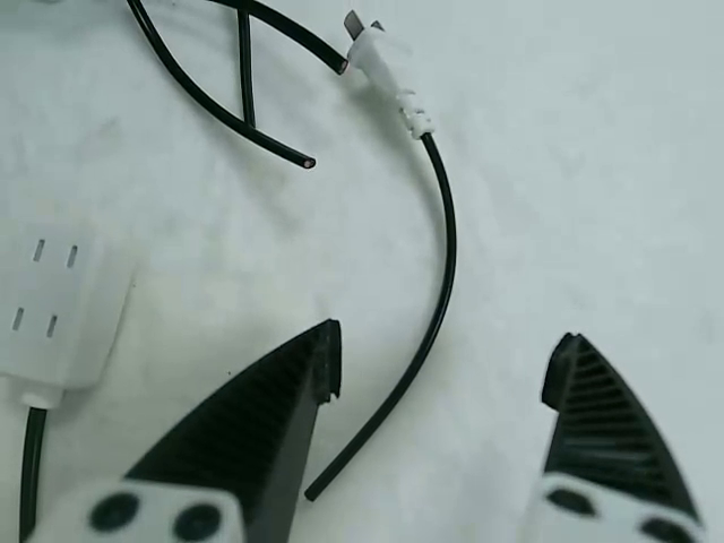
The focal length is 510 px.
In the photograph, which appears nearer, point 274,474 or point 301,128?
point 274,474

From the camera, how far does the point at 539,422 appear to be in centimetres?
15.5

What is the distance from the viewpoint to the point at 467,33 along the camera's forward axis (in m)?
0.190

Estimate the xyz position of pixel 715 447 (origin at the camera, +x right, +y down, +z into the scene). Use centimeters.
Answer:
(10.4, 5.3, 14.9)

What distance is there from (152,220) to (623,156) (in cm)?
16.4

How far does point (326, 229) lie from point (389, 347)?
0.046m

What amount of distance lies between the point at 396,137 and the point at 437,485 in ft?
0.377

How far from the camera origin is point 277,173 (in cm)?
18.3

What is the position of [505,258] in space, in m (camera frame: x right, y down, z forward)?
(0.049, -0.002, 0.168)

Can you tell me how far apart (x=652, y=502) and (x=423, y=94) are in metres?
0.147

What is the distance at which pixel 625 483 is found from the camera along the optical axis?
8.0 cm

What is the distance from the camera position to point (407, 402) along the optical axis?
6.29 inches

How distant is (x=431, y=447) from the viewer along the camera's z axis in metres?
0.156

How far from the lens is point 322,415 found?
16.1 centimetres

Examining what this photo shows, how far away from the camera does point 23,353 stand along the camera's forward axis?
0.504 feet

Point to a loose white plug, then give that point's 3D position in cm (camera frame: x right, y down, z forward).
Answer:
[379, 58], at (0.7, -6.5, 16.1)
